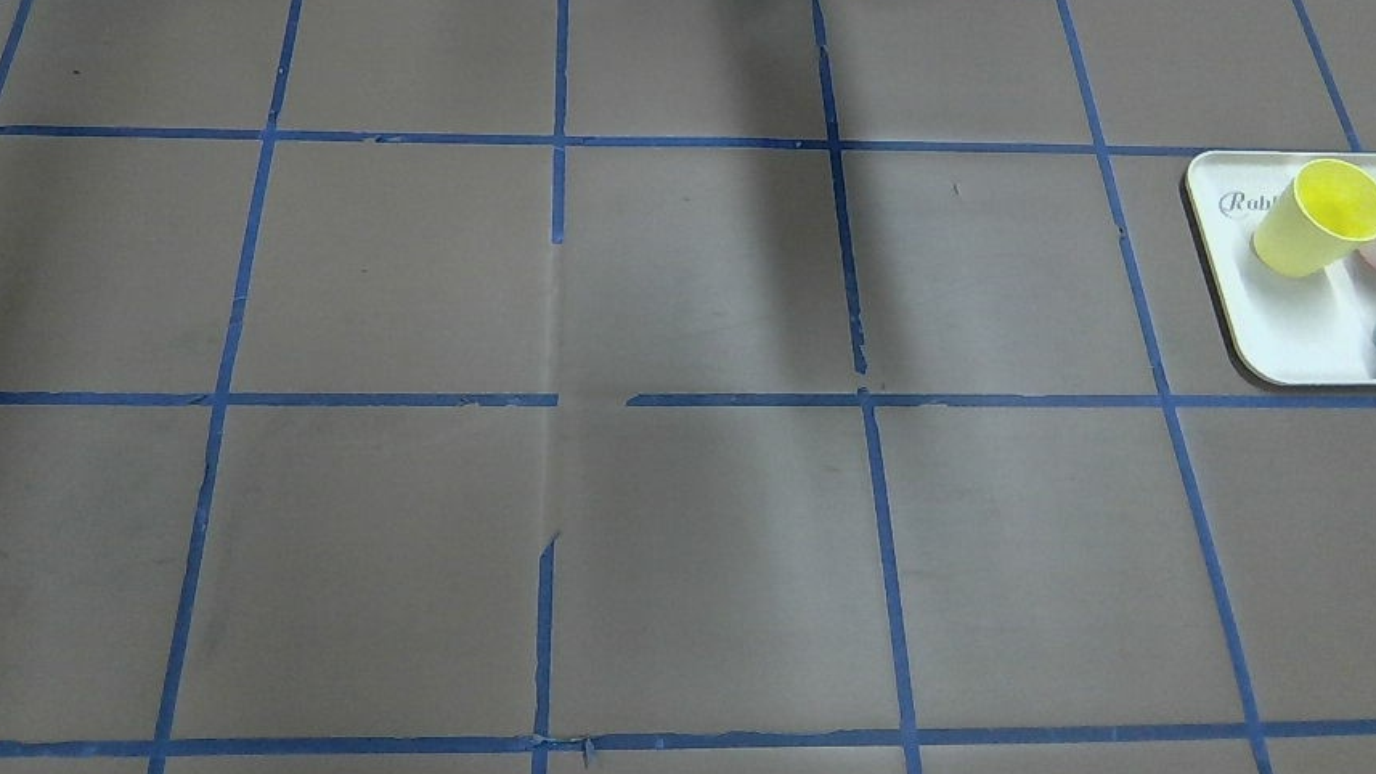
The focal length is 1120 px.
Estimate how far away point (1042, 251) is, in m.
0.940
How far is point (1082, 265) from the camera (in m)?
0.936
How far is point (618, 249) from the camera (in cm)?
92.2
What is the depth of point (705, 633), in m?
0.769
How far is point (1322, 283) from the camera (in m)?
0.936
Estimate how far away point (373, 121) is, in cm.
97.2
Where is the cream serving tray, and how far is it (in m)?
(1320, 328), 0.907 m
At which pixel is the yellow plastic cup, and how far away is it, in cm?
(1328, 207), 92.0 cm
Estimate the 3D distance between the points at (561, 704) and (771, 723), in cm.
14.1
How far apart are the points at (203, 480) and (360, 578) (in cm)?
13.8
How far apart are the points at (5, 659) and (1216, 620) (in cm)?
83.3
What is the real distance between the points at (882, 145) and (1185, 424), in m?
0.330
